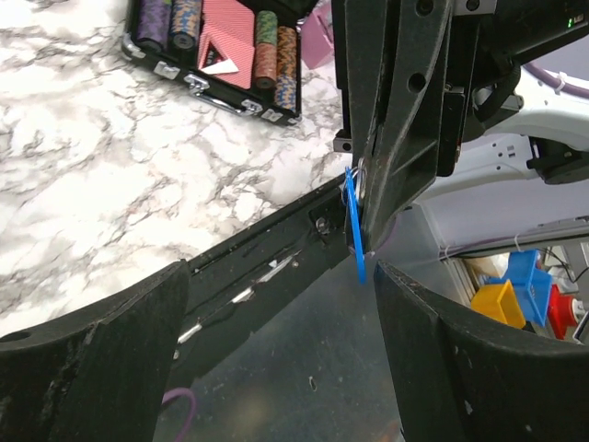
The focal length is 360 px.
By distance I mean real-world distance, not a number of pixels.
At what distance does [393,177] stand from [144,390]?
141mm

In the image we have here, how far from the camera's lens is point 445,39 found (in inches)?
6.77

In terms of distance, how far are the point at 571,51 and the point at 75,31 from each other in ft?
2.409

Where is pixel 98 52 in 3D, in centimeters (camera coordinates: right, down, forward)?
(-26.4, -23.0, 47.5)

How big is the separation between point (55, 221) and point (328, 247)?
0.431 metres

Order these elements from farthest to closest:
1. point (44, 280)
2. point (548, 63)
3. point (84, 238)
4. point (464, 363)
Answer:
point (548, 63), point (84, 238), point (44, 280), point (464, 363)

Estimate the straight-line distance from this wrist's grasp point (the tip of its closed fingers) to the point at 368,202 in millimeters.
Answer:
53

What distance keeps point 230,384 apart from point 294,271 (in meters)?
0.205

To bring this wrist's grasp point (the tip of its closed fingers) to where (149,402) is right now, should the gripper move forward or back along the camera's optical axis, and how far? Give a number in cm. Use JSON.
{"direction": "back", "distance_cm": 3.9}

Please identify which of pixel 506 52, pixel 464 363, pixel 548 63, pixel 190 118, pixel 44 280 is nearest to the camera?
pixel 464 363

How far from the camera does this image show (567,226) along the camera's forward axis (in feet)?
2.421

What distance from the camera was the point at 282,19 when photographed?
669 mm

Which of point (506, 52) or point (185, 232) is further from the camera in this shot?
point (185, 232)

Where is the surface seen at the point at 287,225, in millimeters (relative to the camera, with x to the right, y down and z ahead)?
(-16, 0, 628)

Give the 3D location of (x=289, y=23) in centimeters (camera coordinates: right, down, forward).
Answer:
(-1.4, -38.1, 67.6)

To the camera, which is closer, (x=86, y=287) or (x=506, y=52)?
(x=506, y=52)

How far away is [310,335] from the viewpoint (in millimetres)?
613

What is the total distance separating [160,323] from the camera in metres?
0.118

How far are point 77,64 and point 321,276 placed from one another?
483mm

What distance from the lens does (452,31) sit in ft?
0.608

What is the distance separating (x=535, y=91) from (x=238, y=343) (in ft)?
1.530

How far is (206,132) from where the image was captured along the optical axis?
0.558 m

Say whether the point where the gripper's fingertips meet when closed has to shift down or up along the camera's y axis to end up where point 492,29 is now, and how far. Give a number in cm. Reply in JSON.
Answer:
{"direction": "up", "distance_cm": 14.1}

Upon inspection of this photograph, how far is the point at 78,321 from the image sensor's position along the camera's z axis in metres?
0.086

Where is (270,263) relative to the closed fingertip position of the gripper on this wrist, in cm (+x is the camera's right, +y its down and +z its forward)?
(-3.7, 4.4, 44.0)

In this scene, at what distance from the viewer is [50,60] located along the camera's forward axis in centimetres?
43.6

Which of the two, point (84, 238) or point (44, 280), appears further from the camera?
point (84, 238)
